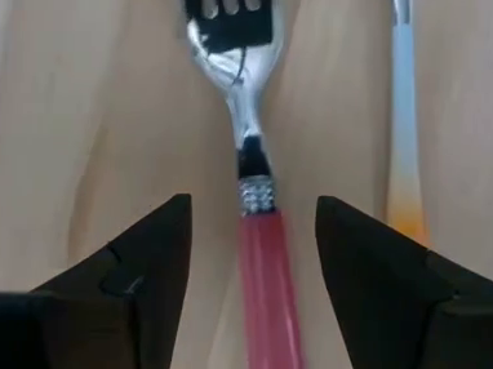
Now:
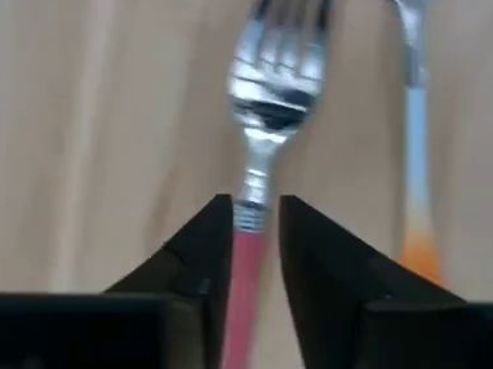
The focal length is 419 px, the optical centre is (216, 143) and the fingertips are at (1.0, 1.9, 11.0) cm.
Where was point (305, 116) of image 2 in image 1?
[274, 52]
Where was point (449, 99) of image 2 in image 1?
[438, 37]
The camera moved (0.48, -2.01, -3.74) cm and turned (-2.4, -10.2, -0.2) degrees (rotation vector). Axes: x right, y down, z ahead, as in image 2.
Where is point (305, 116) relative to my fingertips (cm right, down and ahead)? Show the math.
In image 1: (274, 52)
Lens distortion: small
Without the rotation = (274, 52) rotated by (2.4, 10.2, 0.2) degrees = (354, 29)
Shift in y = 29 - 116 = -87 px
Pixels from centre = 29 - 143 = -114 px
Depth = (focal length × move down - pixels from centre × move ahead) / shift = (419 × (-2.01) - (-114) × (-3.74)) / (-87) = (-842.19 - 426.36) / (-87) = -1268.55 / (-87) = 14.6 cm
Right of the camera = (x - centre x) × depth / focal length = (305 - 216) × 14.6 / 419 = 3.1 cm
Down from the camera = (y - centre y) × depth / focal length = (116 - 143) × 14.6 / 419 = -0.9 cm
From the fingertips = (right, down, depth) - fingertips = (3.1, -0.9, 14.6) - (1.0, 1.9, 11.0) = (2.1, -2.8, 3.6) cm
Between the fingers? no
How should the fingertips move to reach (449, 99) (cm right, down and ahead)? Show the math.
In image 1: (438, 37)
Lens distortion: small
Without the rotation = (438, 37) rotated by (2.4, 10.2, 0.2) degrees = (549, 5)
Shift in x = 549 - 449 = 100 px
Pixels from centre = 549 - 216 = 333 px
Depth = (focal length × move right - pixels from centre × move ahead) / shift = (419 × 0.48 - 333 × (-3.74)) / 100 = (201.12 - (-1245.42)) / 100 = 1446.54 / 100 = 14.5 cm
Right of the camera = (x - centre x) × depth / focal length = (449 - 216) × 14.5 / 419 = 8.1 cm
Down from the camera = (y - centre y) × depth / focal length = (99 - 143) × 14.5 / 419 = -1.5 cm
From the fingertips = (right, down, depth) - fingertips = (8.1, -1.5, 14.5) - (1.0, 1.9, 11.0) = (7.1, -3.4, 3.5) cm
Between the fingers? no
